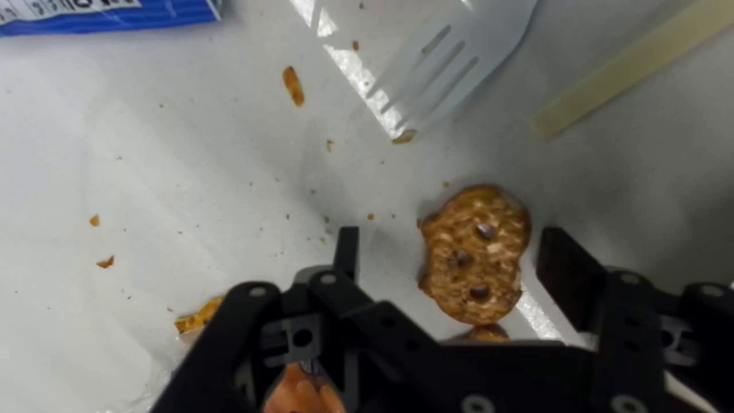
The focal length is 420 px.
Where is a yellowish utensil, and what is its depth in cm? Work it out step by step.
Position in the image: (624, 72)
Endpoints: (625, 50), (643, 78)
Size in the image = sqrt((643 - 625)^2 + (78 - 50)^2) = 33 px
True size ≈ 1.1 cm
Distance = focal length * true size / size in the image = 420 * 1.1 / 33 = 14.0 cm
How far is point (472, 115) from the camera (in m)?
0.150
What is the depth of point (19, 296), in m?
0.200
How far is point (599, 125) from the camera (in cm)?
14.6
